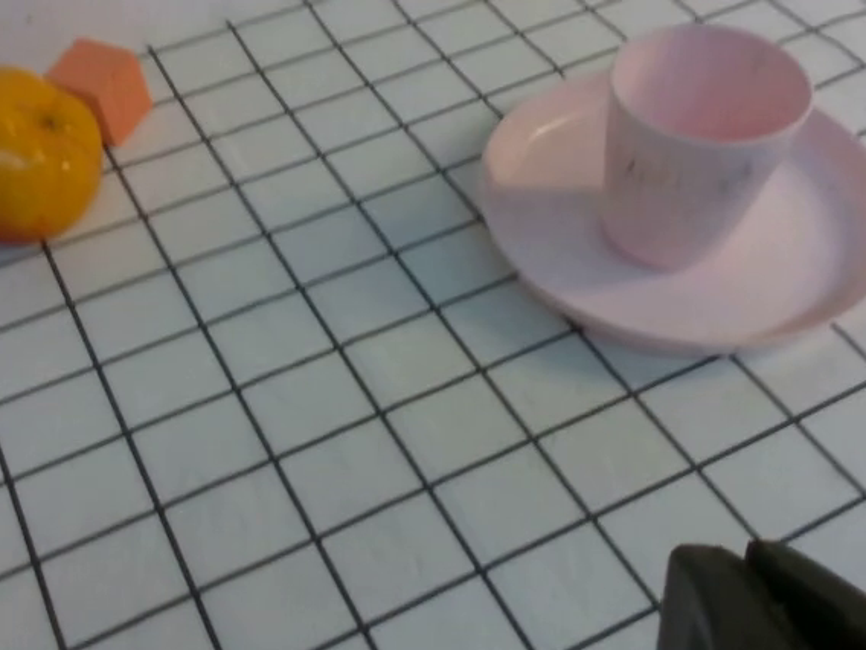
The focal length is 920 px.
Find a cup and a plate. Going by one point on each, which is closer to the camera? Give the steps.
Cup: at (702, 145), depth ~ 35.1 cm
Plate: at (790, 260), depth ~ 42.1 cm
Comparison: 35.1 < 42.1
Answer: cup
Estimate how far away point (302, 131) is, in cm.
49.1
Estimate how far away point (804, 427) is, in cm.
37.3
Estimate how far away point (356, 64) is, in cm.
52.1
